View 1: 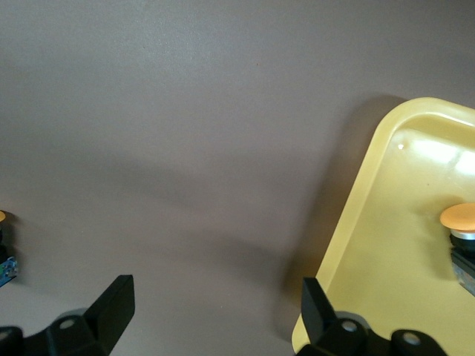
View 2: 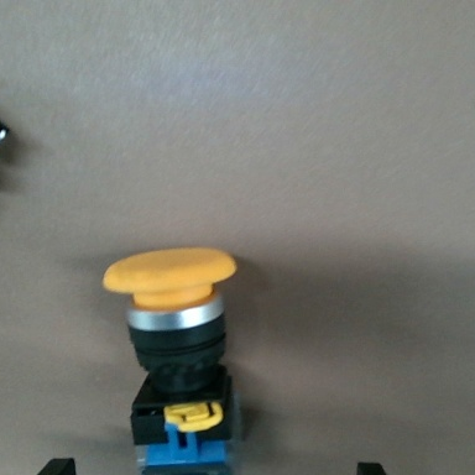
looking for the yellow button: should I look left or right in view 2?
Left.
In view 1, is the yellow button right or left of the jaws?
Right.
